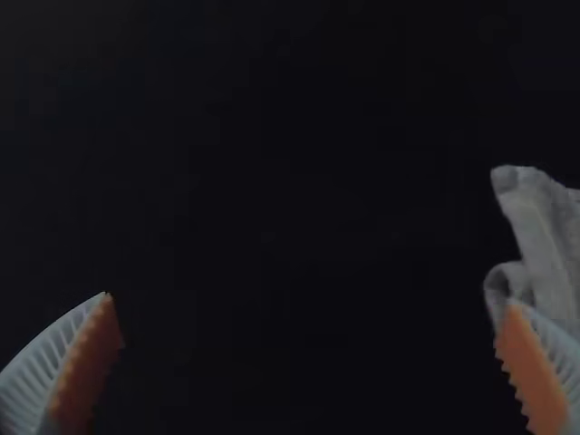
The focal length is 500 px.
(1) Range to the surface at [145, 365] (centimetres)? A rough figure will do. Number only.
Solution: 17
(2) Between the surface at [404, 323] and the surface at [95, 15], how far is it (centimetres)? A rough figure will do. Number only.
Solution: 24
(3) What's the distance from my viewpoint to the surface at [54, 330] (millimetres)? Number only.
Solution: 96
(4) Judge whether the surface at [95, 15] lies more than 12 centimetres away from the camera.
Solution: Yes
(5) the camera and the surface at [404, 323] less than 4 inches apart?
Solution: No
